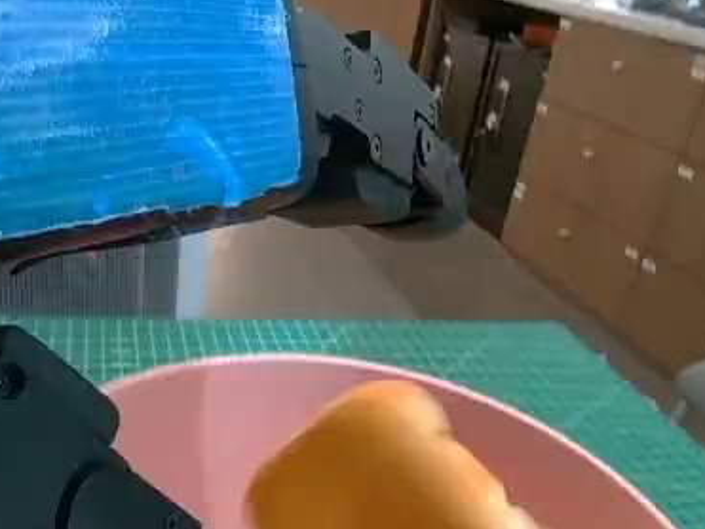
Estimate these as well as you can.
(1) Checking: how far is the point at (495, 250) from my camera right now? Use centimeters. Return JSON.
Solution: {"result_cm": 264.9}
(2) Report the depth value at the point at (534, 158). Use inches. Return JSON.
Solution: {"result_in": 99.6}
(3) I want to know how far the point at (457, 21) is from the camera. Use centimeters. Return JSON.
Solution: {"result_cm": 315.5}
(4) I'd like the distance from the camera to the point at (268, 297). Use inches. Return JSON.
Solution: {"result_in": 78.6}
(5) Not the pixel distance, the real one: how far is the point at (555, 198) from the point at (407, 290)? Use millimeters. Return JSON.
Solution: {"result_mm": 605}
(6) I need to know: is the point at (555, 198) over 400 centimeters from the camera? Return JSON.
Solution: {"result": false}
